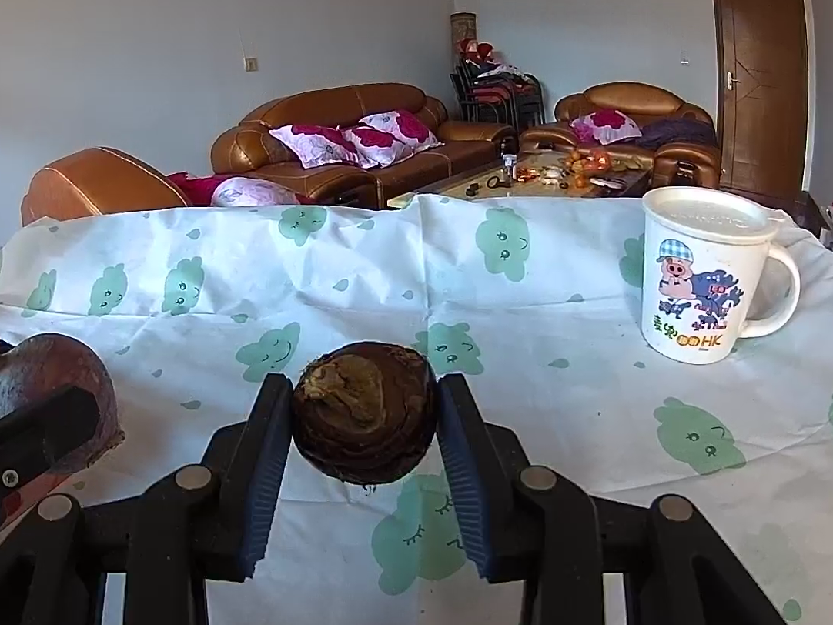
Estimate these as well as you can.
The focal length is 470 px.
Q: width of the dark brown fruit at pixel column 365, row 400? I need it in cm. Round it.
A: 3 cm
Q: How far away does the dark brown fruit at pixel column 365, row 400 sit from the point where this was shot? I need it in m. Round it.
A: 0.11 m
